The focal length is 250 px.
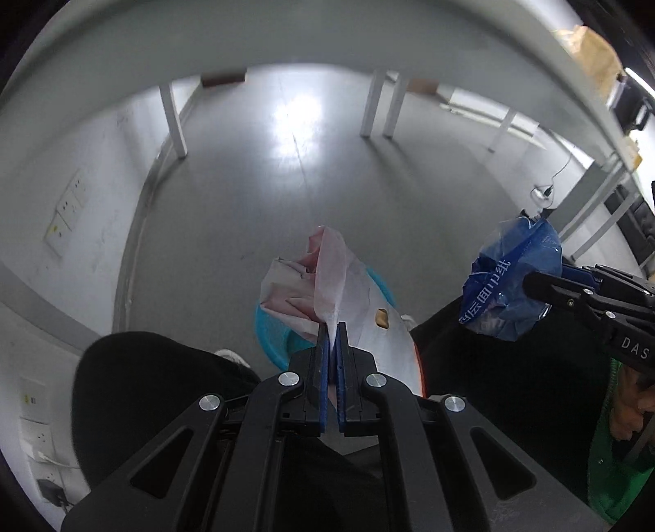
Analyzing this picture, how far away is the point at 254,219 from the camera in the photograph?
87.2 cm

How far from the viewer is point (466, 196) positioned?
1.12 m

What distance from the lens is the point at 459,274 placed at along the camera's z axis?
851mm

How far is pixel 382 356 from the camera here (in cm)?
14.7

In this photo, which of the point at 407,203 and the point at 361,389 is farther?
the point at 407,203

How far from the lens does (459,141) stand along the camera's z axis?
58.77 inches

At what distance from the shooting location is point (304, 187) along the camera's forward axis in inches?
38.86

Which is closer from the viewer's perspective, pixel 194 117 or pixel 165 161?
pixel 165 161

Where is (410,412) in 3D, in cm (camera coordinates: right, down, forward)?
(2.4, 4.3, 6.5)

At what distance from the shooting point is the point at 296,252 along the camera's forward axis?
0.82 meters

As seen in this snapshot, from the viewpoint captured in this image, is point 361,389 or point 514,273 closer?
point 361,389

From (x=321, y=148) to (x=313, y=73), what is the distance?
167.3cm

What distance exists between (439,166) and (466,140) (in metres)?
0.68

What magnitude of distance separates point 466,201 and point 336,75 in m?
1.99

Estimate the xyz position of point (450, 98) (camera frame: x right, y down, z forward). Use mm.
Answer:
(1237, -1781, 1912)

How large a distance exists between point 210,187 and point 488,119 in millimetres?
2946

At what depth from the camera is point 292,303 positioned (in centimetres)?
14.5
